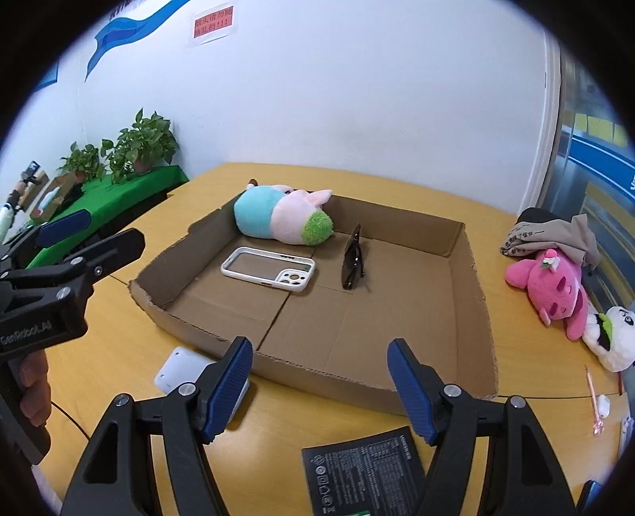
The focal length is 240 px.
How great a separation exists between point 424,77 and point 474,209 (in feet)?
1.637

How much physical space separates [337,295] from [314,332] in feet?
0.248

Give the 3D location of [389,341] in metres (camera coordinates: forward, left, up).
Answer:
(0.300, -0.091, -0.086)

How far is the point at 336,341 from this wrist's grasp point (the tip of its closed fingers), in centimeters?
17.7

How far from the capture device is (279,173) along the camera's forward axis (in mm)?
835

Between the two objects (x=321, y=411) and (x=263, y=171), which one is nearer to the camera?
(x=321, y=411)

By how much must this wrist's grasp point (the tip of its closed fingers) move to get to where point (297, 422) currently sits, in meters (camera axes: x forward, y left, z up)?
(0.091, 0.024, -0.117)

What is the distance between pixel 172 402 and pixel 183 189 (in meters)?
0.883

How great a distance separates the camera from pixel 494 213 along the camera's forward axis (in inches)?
28.10

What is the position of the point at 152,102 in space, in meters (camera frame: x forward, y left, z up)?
(0.845, 0.923, 0.954)

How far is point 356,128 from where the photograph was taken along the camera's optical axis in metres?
0.771

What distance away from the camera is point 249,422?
21.6cm

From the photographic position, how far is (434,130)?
2.243ft

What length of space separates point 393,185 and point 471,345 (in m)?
0.682

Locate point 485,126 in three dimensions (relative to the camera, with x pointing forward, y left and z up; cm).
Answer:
(59.8, -59.3, 53.0)

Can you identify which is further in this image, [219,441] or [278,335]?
[278,335]

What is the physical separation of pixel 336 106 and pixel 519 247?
0.752 m

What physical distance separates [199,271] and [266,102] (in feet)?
2.607

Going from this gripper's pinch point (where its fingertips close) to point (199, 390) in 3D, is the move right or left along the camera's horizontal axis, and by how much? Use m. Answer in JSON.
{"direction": "left", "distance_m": 0.044}

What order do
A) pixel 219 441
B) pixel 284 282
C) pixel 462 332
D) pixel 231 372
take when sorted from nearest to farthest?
pixel 231 372 → pixel 219 441 → pixel 462 332 → pixel 284 282

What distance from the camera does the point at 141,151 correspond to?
2.699ft

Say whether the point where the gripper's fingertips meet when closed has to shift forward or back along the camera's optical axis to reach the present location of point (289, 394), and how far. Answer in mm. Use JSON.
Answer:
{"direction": "forward", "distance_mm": 117}

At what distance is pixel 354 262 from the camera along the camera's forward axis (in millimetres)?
388

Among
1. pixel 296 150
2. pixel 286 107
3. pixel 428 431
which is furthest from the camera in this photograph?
pixel 296 150

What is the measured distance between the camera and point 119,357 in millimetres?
249

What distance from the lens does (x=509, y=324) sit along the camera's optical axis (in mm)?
321
